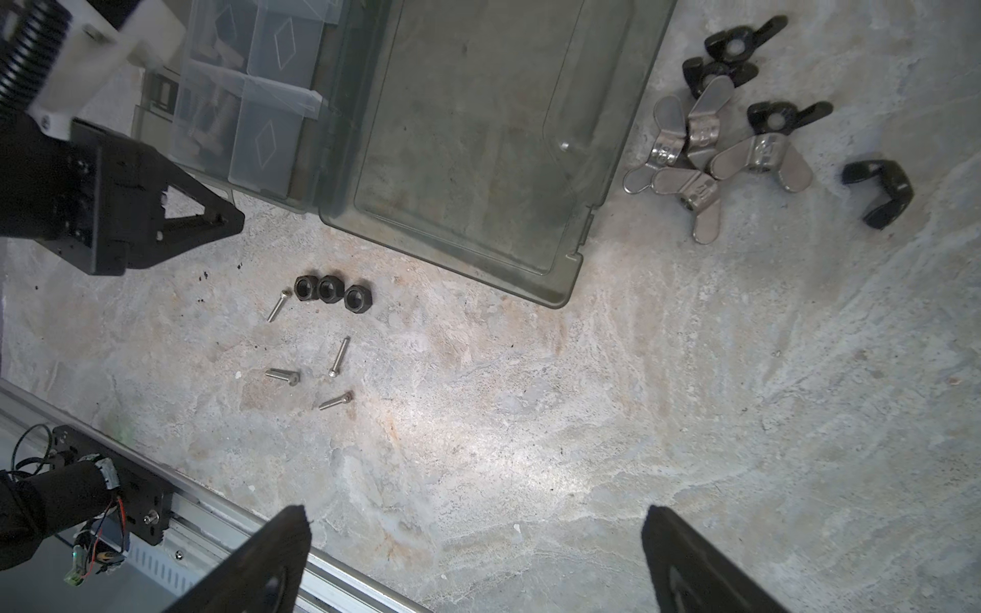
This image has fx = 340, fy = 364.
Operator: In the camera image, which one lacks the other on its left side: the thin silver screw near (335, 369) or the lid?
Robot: The thin silver screw.
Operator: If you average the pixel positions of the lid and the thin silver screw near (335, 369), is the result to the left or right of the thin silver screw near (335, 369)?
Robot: Right.
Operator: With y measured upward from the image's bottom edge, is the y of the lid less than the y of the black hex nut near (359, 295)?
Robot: No.
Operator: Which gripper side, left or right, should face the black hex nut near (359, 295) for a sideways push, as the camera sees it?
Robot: Left.
